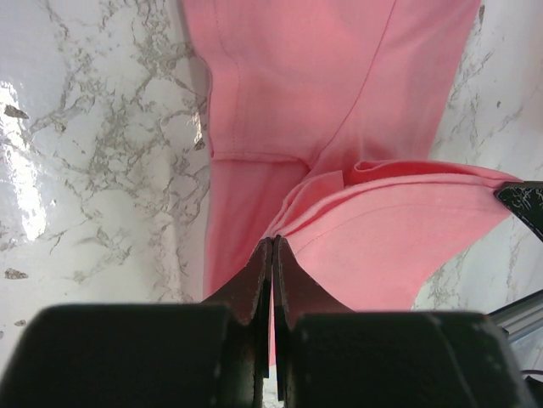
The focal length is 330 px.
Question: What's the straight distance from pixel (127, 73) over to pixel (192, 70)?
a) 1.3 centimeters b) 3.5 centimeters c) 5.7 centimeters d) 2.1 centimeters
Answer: b

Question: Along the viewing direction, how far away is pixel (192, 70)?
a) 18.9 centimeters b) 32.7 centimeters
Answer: a

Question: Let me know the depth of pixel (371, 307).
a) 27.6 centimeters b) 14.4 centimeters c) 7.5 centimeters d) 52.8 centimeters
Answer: a

